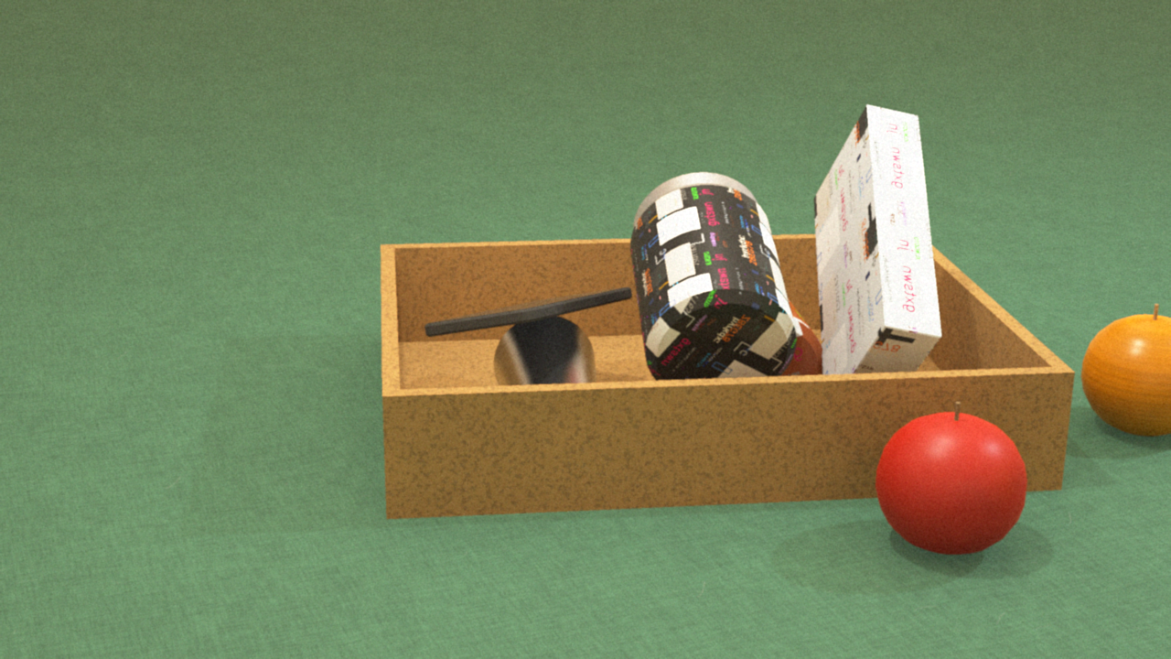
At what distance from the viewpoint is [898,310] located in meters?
0.967

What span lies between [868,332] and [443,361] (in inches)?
13.08

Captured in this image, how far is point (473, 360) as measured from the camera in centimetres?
118.1

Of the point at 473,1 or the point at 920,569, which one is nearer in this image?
the point at 920,569

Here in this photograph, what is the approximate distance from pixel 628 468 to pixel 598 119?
1074mm

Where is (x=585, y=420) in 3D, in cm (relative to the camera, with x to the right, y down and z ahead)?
(0.0, 5.1, 93.7)

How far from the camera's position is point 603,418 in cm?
93.8

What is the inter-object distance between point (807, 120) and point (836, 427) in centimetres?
107.3

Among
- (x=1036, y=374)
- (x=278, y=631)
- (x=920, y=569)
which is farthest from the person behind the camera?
(x=1036, y=374)

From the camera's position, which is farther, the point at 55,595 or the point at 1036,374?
the point at 1036,374

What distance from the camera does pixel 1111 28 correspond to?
8.748 ft

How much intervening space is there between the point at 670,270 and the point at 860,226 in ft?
0.458

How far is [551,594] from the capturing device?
0.860m

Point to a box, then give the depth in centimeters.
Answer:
(876, 251), 99.5 centimeters

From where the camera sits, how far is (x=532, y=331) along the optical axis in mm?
1050

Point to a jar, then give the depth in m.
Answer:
(709, 283), 0.948 m

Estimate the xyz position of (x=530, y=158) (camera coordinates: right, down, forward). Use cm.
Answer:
(-5.9, -18.3, 177.9)

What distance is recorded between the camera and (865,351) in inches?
38.63

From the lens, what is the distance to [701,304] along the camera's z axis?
94.3cm
